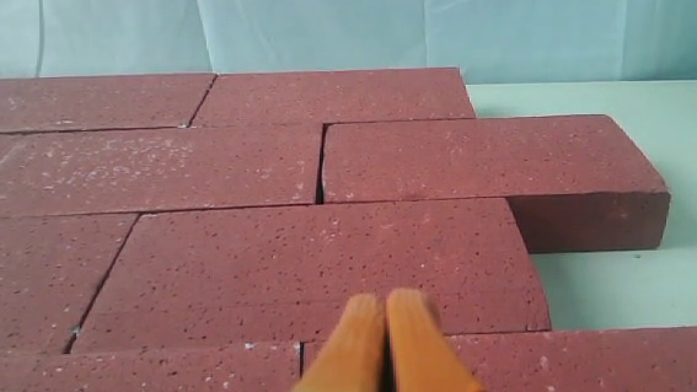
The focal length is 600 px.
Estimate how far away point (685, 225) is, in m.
0.456
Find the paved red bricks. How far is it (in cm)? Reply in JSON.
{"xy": [318, 259], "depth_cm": 34.9}
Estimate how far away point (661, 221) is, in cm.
41.7
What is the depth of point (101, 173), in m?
0.438
